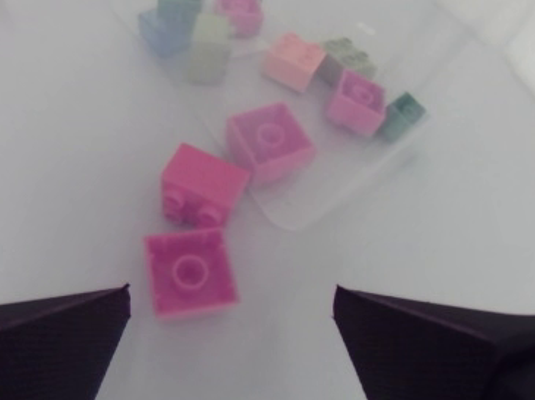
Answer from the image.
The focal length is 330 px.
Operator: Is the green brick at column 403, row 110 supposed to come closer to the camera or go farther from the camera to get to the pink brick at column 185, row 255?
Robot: closer
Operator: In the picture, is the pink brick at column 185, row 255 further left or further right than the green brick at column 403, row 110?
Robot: left
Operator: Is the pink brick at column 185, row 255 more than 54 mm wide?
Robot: no
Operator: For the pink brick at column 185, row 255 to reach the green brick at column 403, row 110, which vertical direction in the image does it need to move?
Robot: up
